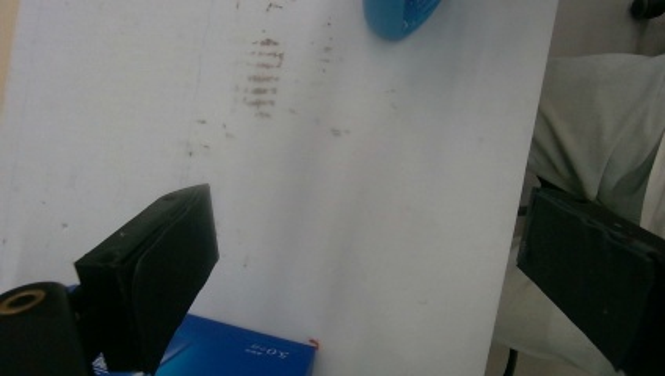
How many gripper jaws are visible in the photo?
Two gripper jaws are visible.

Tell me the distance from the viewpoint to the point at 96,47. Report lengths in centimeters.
33.0 cm

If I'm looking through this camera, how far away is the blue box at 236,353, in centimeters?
26.7 cm

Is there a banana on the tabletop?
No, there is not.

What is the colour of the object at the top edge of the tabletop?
The object is blue.

